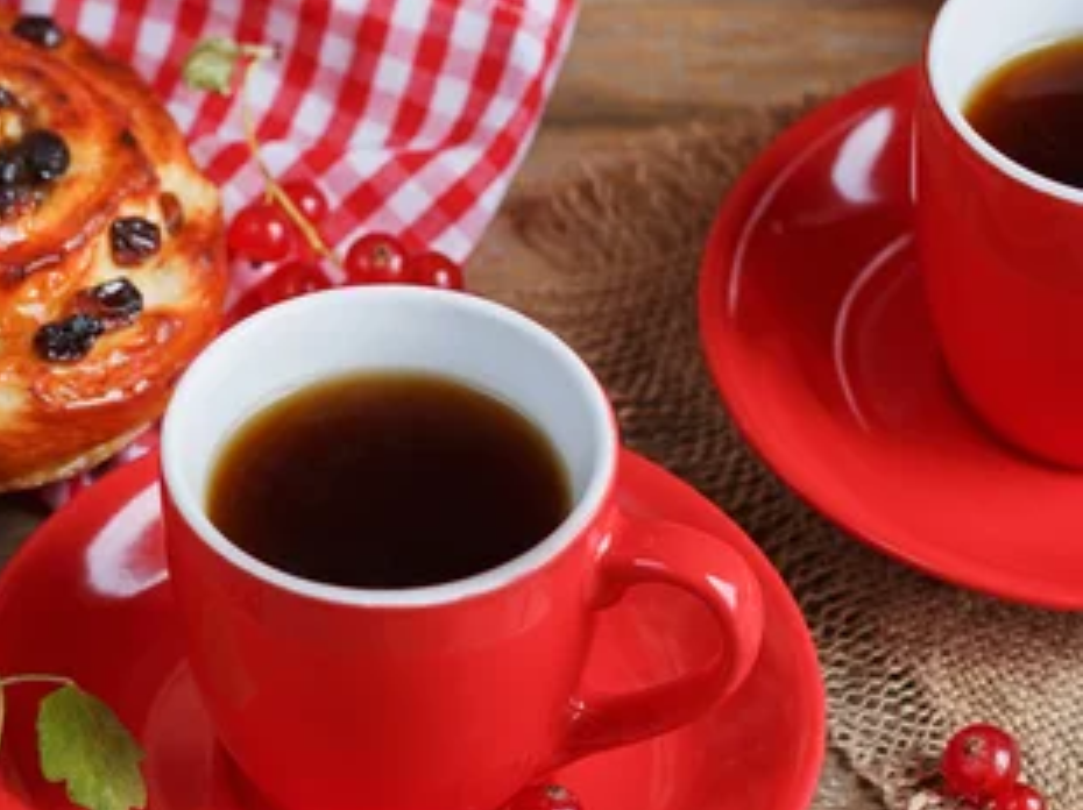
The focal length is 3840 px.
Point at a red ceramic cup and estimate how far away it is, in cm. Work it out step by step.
Position in the image: (427, 651)
Endpoints: (211, 350), (574, 755)
Size in pixels = √((574 - 211)² + (755 - 350)²) = 544 px
Real size ≈ 7.2 cm
Distance = focal length × real size / size in pixels = 3840 × 7.2 / 544 = 50.8 cm
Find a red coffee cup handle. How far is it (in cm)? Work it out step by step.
Position in the image: (710, 591)
Endpoints: (627, 741), (714, 535)
Size in pixels = √((714 - 627)² + (741 - 535)²) = 224 px
Real size ≈ 3.0 cm
Distance = focal length × real size / size in pixels = 3840 × 3.0 / 224 = 51.4 cm
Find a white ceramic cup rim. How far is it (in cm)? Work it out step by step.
Position in the image: (361, 364)
Endpoints: (165, 417), (616, 438)
Size in pixels = √((616 - 165)² + (438 - 417)²) = 451 px
Real size ≈ 6.2 cm
Distance = focal length × real size / size in pixels = 3840 × 6.2 / 451 = 52.8 cm
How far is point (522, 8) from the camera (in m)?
0.684
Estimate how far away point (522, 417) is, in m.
0.526
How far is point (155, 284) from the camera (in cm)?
61.7
